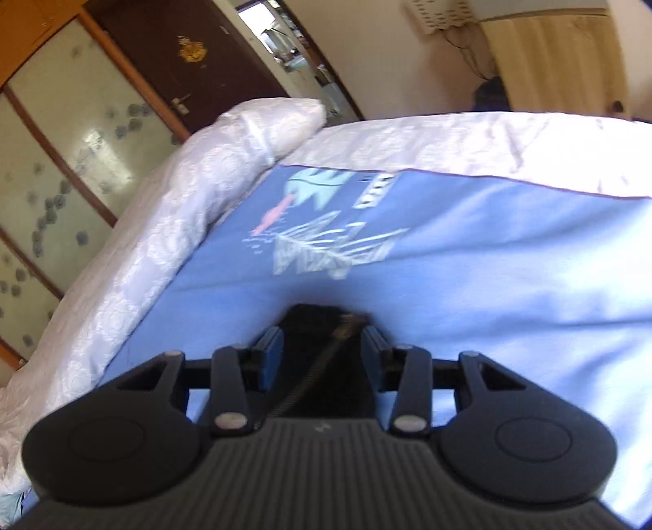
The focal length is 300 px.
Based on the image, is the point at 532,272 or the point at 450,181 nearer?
the point at 532,272

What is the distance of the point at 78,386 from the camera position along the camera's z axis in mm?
443

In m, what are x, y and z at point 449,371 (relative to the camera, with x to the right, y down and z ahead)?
(0.038, 0.033, 0.084)

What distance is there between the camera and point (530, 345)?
0.133 m

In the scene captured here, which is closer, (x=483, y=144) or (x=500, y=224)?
(x=500, y=224)

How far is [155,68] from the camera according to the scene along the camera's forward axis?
136.4 cm

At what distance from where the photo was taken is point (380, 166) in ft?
1.147

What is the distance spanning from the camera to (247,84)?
1.789 metres

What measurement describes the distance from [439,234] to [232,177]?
43.4 centimetres

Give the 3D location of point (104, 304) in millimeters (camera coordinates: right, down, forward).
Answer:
(-418, 74, 469)

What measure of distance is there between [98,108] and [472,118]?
6.032 feet

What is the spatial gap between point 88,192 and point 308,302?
1.754 metres

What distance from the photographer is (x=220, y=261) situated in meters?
0.434

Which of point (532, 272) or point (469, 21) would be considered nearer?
point (532, 272)

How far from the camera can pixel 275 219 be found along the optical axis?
1.376ft

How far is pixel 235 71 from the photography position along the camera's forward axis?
1.710 metres

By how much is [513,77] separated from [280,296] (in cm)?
78.1

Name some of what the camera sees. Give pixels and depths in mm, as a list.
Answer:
- blue sheet (489, 265): 180 mm
- dark door (196, 69): 1539 mm
